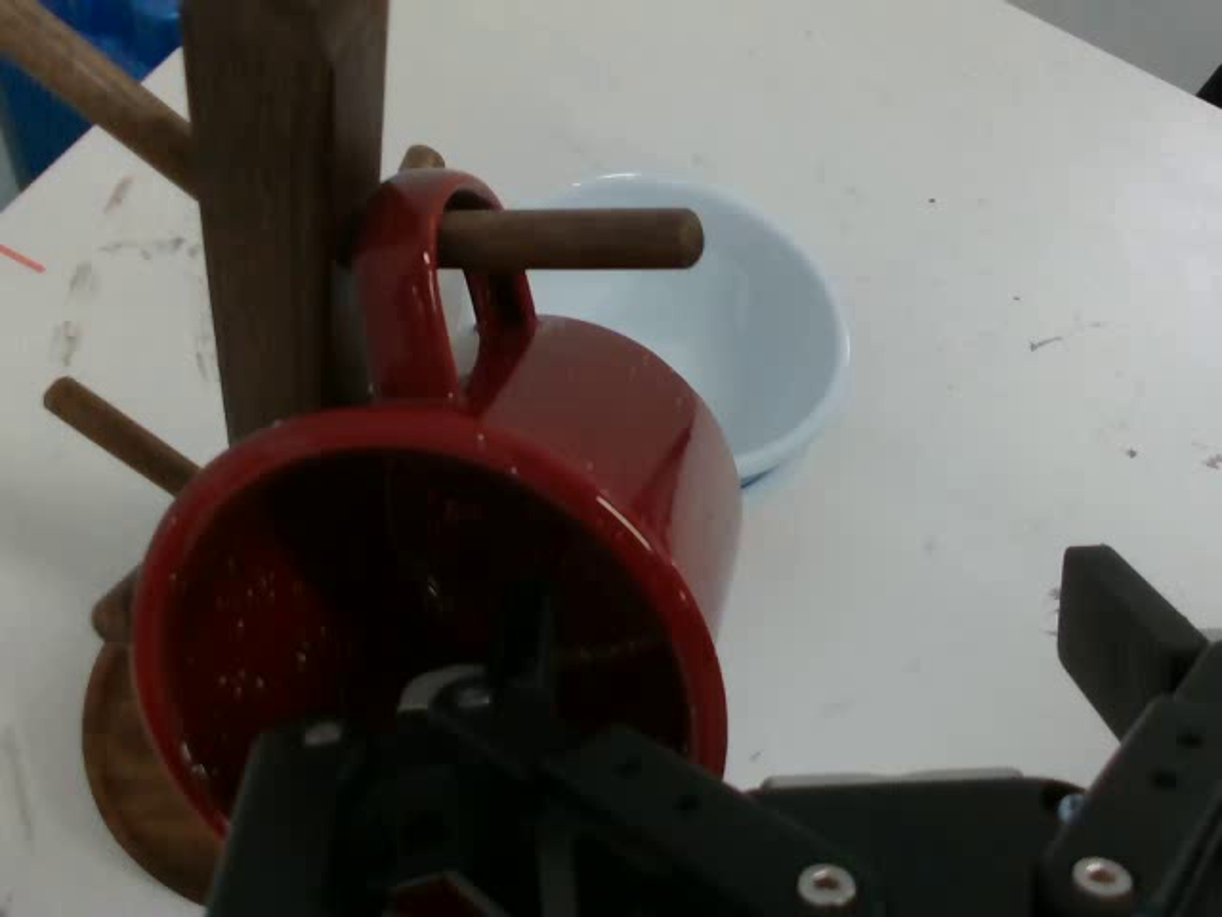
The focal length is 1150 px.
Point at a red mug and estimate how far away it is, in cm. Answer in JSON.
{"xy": [340, 558], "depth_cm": 23.1}
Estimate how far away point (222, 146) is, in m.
0.177
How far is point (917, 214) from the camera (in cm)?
63.3
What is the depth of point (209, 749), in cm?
20.1
